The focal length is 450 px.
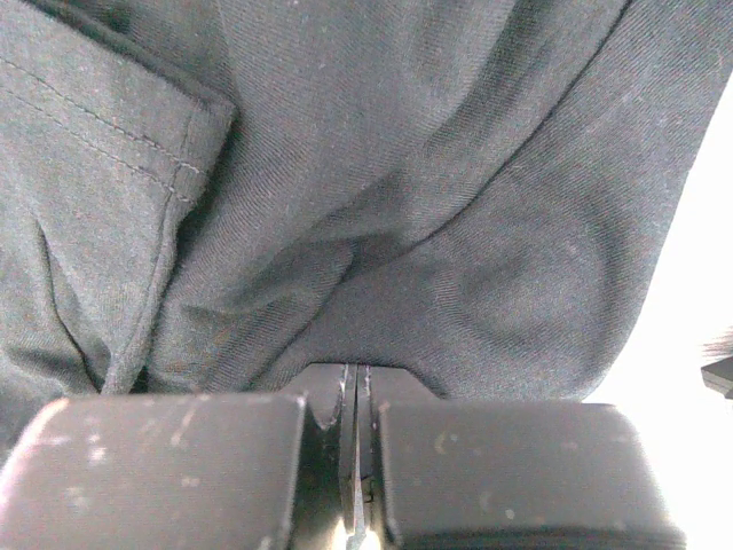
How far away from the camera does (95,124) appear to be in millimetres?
83

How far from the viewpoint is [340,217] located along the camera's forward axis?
9.7 cm

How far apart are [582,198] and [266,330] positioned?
0.078m

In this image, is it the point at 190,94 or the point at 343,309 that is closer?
the point at 190,94

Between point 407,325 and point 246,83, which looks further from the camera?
point 407,325

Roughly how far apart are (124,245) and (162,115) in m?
0.029

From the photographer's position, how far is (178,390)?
11.0 cm

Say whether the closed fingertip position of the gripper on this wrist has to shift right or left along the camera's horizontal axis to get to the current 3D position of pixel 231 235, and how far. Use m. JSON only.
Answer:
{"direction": "left", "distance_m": 0.024}

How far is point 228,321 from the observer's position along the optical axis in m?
0.102

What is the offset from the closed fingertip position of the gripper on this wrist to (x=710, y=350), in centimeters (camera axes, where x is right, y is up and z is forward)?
(11.8, -0.8, 0.0)

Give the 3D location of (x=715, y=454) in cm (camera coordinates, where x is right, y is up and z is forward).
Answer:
(13.2, -6.8, 16.9)

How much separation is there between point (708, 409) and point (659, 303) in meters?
0.052

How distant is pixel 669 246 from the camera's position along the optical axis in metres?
0.135

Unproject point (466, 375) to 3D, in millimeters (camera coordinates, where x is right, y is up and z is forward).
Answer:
(24, -24, 108)

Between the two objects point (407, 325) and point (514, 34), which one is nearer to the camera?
point (514, 34)

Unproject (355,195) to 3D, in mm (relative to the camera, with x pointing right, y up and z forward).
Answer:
(-3, 16, 92)

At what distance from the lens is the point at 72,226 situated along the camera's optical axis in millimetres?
94

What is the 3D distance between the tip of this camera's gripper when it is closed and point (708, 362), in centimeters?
12.0

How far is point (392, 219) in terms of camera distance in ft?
0.325

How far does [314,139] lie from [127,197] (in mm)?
39

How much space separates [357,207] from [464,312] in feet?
0.117

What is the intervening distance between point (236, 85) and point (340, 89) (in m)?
0.019

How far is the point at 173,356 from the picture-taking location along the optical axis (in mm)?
103

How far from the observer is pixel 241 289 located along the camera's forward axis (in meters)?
0.095
